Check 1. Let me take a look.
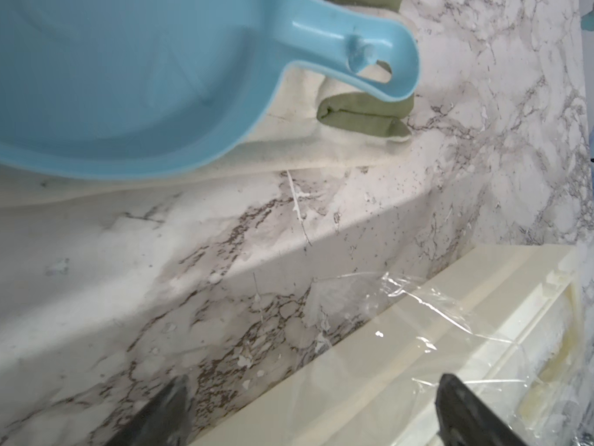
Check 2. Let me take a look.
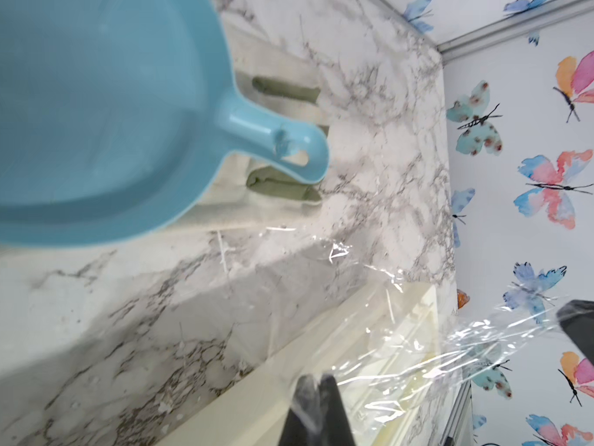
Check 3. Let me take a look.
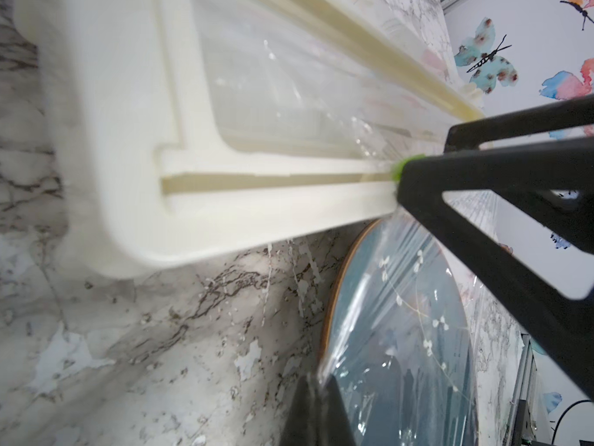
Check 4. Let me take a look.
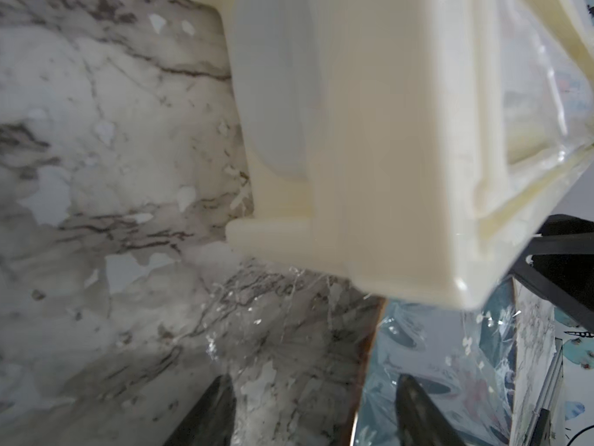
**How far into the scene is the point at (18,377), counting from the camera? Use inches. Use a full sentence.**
Measured from the camera, the point at (18,377) is 2.7 in away.

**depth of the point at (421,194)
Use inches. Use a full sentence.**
From the viewpoint of this photo, the point at (421,194) is 1.7 in away.

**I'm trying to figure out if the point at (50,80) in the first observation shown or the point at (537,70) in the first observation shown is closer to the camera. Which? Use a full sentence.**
Between the point at (50,80) in the first observation shown and the point at (537,70) in the first observation shown, the one more in the foreground is the point at (50,80) in the first observation shown.

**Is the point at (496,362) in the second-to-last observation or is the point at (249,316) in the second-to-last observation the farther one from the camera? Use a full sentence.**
Of the point at (496,362) in the second-to-last observation and the point at (249,316) in the second-to-last observation, the more remote from the camera is the point at (496,362) in the second-to-last observation.

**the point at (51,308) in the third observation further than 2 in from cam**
Yep

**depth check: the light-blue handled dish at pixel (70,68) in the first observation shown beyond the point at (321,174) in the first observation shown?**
Nope

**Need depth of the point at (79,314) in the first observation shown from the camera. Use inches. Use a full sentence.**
The distance from the camera to the point at (79,314) in the first observation shown is 5.0 in.

